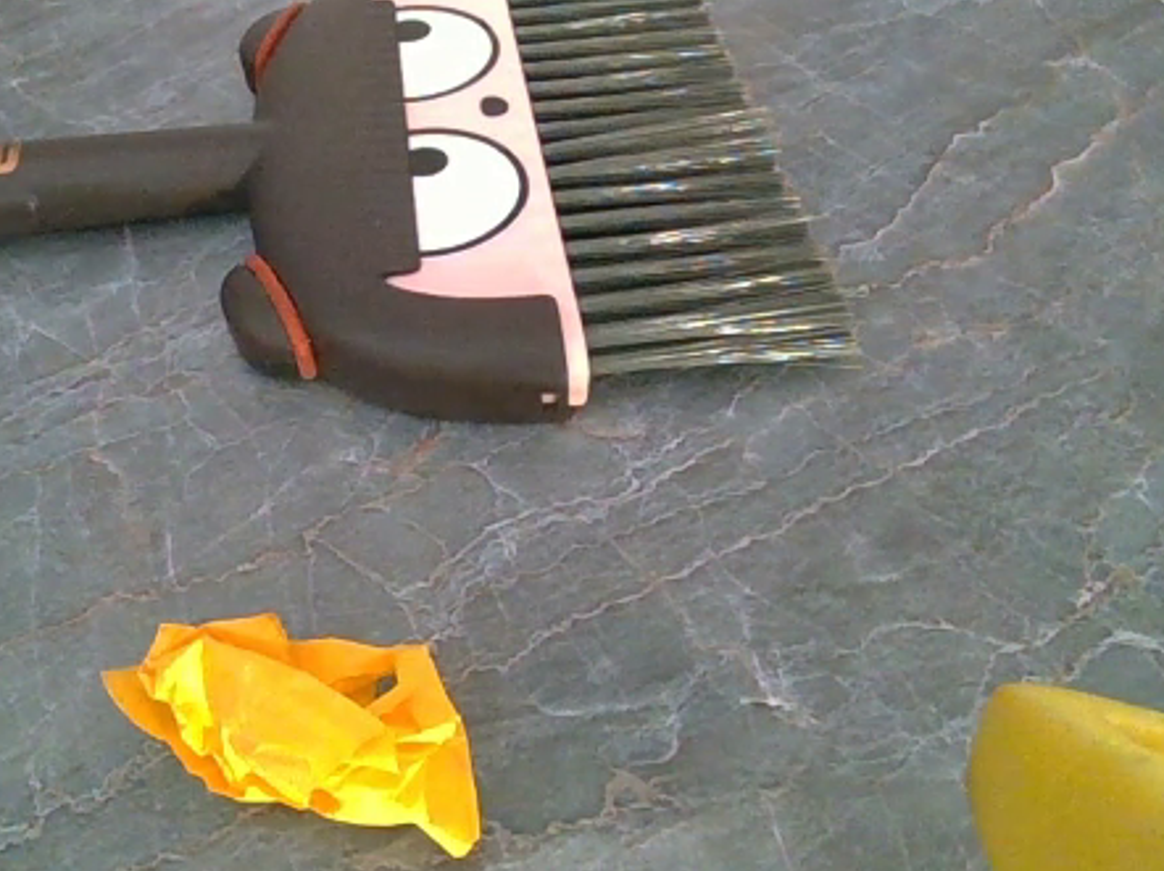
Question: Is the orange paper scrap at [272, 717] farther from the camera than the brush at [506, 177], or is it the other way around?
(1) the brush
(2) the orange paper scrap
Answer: 1

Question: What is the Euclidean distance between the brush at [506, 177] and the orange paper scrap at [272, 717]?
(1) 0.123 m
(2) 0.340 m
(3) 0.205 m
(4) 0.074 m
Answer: 1

